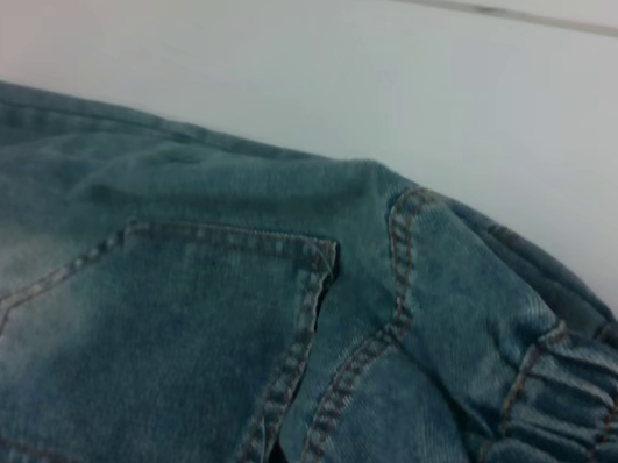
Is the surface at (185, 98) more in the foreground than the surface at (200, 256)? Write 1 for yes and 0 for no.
0
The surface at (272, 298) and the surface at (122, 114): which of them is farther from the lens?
the surface at (122, 114)
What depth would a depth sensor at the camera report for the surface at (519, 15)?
about 32.9 centimetres
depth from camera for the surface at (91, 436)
about 26.4 centimetres
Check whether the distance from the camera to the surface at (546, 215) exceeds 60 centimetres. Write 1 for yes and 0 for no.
0
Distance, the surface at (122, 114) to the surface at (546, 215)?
about 21.2 centimetres
